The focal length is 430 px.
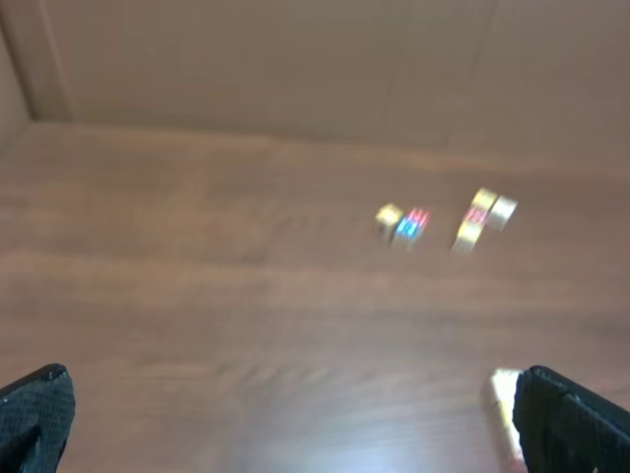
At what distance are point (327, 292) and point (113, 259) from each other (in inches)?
12.25

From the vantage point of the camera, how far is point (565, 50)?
808 millimetres

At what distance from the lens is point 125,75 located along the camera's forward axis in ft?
2.680

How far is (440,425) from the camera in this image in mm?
483

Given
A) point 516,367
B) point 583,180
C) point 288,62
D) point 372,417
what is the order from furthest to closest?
point 583,180 → point 288,62 → point 516,367 → point 372,417

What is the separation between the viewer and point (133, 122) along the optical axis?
0.883 metres

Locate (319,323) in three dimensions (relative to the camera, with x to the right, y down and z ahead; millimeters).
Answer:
(5, 115, 562)

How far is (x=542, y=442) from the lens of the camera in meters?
0.085

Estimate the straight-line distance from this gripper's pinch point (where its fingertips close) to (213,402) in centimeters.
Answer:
41.7

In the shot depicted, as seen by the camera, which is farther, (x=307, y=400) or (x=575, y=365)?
(x=575, y=365)

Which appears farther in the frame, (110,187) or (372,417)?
(110,187)

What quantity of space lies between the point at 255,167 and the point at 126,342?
412 millimetres

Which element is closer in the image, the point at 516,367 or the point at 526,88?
the point at 516,367

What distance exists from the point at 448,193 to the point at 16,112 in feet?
2.844

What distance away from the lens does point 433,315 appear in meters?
0.594

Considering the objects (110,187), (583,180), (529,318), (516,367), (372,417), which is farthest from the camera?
(583,180)

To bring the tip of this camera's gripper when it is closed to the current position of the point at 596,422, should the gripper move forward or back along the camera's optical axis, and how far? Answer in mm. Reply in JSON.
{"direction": "back", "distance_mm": 22}

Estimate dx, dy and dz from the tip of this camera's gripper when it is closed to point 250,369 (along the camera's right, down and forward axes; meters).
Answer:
(-0.071, 0.124, 0.408)

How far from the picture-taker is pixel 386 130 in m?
0.902

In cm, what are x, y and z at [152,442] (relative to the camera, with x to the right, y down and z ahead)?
(-16.8, 21.3, 43.0)

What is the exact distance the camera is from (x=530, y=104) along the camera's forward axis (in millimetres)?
875

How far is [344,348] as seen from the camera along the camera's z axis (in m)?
0.540

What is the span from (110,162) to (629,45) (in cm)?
97.4

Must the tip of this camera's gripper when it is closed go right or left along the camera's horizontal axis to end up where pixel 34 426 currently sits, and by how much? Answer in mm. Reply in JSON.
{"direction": "left", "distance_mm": 46}

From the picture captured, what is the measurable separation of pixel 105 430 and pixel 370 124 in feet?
2.350

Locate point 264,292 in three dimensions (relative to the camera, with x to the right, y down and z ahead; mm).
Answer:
(-71, 77, 589)

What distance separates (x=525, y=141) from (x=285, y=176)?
0.529 m
